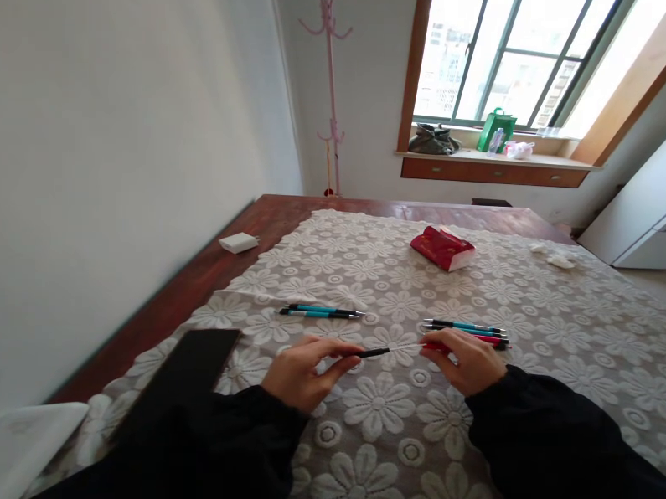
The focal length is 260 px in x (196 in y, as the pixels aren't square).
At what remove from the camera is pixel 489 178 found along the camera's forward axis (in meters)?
1.657

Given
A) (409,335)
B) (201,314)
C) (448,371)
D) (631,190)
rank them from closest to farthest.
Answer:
(448,371)
(409,335)
(201,314)
(631,190)

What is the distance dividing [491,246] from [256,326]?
58.4cm

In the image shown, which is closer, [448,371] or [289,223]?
[448,371]

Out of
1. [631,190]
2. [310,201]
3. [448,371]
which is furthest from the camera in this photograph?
[631,190]

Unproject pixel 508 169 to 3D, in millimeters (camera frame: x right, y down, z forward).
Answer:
(1237, -760, 1655)

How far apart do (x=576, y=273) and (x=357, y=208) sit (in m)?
0.661

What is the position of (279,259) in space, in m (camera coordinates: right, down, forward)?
(-0.108, 0.031, 0.608)

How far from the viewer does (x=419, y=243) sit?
59.4cm

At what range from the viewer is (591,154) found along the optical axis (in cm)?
149.8

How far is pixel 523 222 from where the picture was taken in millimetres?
762

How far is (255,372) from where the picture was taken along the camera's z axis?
0.368 m

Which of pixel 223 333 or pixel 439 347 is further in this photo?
pixel 223 333

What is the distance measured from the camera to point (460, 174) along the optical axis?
170.9 centimetres

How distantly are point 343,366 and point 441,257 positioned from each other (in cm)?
35.2

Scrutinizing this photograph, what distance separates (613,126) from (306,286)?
2308mm

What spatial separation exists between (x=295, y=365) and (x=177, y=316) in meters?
0.282

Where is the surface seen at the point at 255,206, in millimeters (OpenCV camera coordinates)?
(-219, -165, 877)

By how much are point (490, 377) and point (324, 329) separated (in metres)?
0.255

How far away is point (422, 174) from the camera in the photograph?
5.771 feet

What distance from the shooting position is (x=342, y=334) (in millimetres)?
406

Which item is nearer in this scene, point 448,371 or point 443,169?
point 448,371

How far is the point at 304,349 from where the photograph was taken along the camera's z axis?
0.985ft
